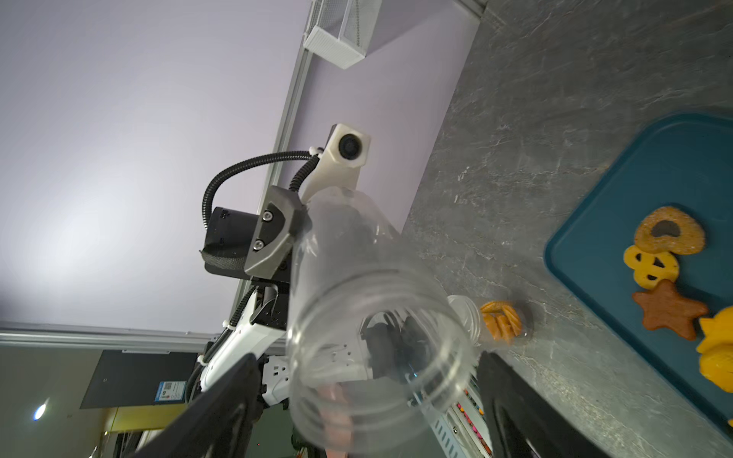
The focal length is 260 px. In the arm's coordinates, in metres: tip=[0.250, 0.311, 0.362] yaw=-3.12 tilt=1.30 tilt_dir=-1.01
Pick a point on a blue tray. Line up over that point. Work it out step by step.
Blue tray: at (673, 167)
Where the gripper would land: (370, 369)
Error right in the picture ≈ 0.058 m
Error up in the picture ≈ 0.191 m
Picture right, in the arm's axes = (cos(yaw), sin(yaw)) = (cos(-3.12), sin(-3.12)) = (-1.000, -0.022)
Picture up, in the arm's axes = (-sin(yaw), cos(yaw)) = (0.022, -1.000)
Move = error right × picture right + error up × picture up = 0.058 × (-1.000, -0.022) + 0.191 × (0.022, -1.000) = (-0.054, -0.192) m
New position = tip + move = (0.250, 0.311) + (-0.054, -0.192) = (0.196, 0.119) m
Distance to move = √((-0.054)² + (-0.192)²) = 0.199 m
Lined up before moving (within 0.02 m)? 0.199 ≥ 0.02, so no
